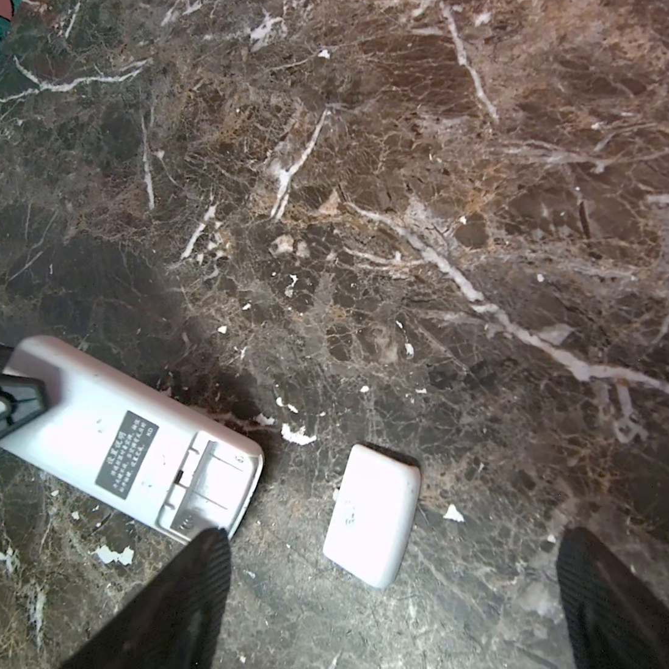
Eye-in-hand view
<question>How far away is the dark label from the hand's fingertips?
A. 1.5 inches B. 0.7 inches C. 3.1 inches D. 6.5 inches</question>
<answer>D</answer>
